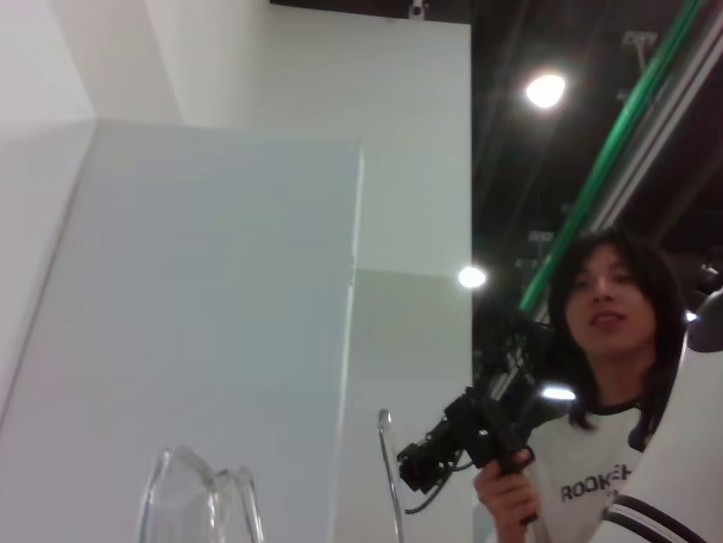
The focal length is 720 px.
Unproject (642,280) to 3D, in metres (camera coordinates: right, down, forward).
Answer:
(0.443, 0.014, 1.152)

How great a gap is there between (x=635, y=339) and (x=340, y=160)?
1.762ft

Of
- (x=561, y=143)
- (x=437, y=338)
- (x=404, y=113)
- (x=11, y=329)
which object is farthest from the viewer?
(x=561, y=143)

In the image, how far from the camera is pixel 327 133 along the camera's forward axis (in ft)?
7.713

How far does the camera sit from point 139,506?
78.2 cm

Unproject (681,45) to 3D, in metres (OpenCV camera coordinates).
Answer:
(1.357, -0.957, 3.109)

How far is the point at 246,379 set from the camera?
859 mm

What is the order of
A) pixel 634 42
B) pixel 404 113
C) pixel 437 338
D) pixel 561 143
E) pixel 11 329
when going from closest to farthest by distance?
pixel 11 329, pixel 437 338, pixel 404 113, pixel 634 42, pixel 561 143

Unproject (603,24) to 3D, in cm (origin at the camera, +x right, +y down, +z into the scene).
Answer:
(123.3, -126.0, 373.6)

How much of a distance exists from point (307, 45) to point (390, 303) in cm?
103.1

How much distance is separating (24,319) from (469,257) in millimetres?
1483

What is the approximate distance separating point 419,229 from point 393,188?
16.6cm

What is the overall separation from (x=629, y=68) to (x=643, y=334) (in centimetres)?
314.1

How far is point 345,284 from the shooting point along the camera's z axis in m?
0.933

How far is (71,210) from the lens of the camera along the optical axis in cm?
95.5

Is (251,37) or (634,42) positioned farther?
(634,42)

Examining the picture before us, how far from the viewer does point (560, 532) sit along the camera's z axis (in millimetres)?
1114

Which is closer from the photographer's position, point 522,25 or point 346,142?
point 346,142

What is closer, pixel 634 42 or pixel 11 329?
pixel 11 329

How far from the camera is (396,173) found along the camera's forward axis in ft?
7.518

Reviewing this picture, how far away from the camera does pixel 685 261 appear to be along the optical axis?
194.65 inches

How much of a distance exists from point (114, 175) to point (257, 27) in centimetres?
159.8

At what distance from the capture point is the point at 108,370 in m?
0.851
